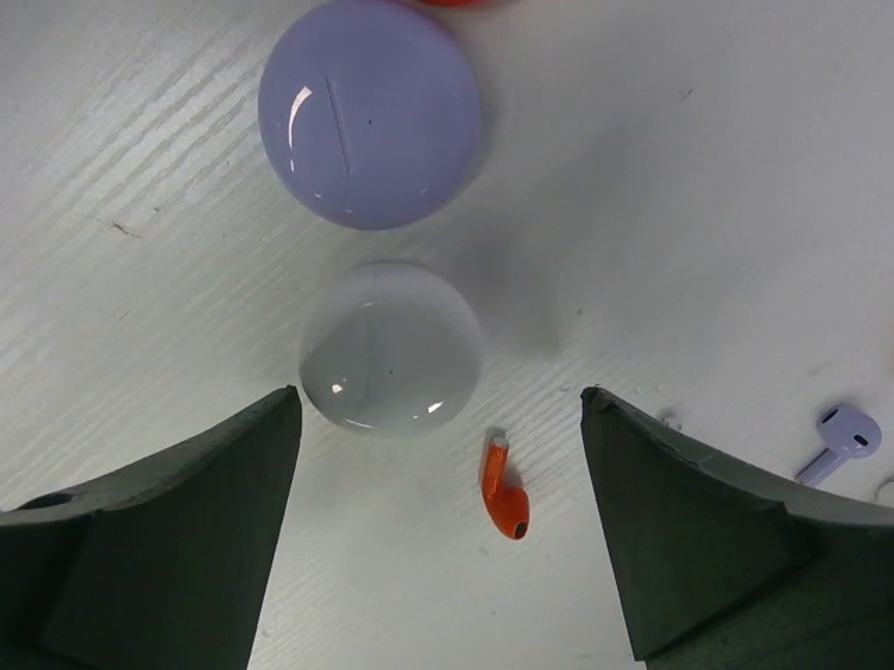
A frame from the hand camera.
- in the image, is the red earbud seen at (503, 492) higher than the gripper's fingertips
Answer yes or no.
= no
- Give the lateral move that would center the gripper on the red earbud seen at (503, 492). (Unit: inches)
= right 0.8
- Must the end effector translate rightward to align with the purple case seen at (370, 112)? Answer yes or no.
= no
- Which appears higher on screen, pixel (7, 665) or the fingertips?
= the fingertips
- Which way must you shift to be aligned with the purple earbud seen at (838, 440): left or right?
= right
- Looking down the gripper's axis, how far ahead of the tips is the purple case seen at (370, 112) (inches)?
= 1.0
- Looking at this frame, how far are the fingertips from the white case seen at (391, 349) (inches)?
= 0.7
